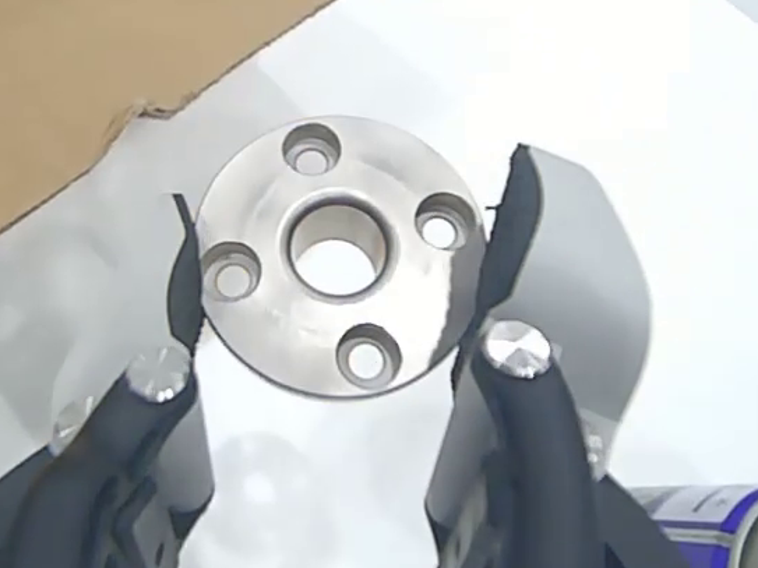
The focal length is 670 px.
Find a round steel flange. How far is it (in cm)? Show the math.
Position in the image: (341, 242)
Edge pixels: (340, 117), (340, 397)
Apparent span = 397 - 117 = 280 px
Real span ~ 5.1 cm
Depth = focal length * real span / apparent span = 670 * 5.1 / 280 = 12.2 cm
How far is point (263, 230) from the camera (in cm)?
12.3
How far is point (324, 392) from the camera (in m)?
0.12
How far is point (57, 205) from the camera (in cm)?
38.1
